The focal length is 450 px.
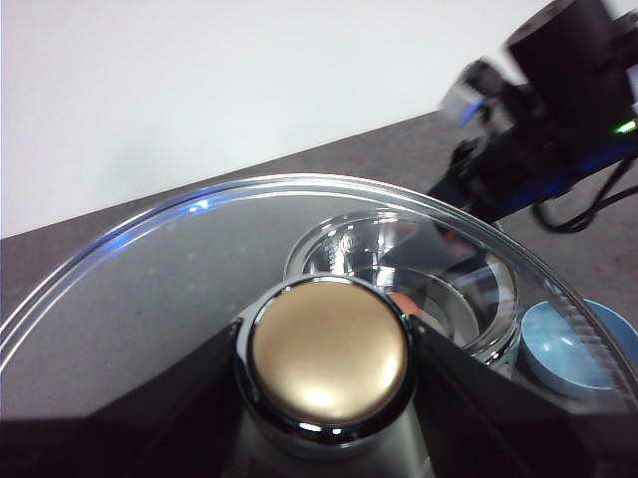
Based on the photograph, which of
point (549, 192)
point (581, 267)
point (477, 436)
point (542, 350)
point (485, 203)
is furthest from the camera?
point (581, 267)

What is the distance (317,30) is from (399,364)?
0.821m

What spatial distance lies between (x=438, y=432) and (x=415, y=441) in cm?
1.8

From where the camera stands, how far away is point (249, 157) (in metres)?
0.914

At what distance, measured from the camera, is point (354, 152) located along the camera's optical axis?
934 millimetres

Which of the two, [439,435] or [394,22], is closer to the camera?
[439,435]

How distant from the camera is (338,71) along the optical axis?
0.883m

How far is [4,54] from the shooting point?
63.4cm

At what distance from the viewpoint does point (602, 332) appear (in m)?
0.164

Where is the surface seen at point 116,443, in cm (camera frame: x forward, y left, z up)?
(6.1, 2.8, -2.8)

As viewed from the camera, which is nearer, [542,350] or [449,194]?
[449,194]

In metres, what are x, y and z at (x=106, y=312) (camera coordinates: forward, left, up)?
(0.174, 0.084, -0.028)

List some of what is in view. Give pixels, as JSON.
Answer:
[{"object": "single glass lid", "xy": [170, 263]}]

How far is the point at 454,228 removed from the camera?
0.208m

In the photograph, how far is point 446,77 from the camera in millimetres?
1009

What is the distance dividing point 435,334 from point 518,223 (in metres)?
0.669

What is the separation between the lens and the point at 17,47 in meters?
0.636
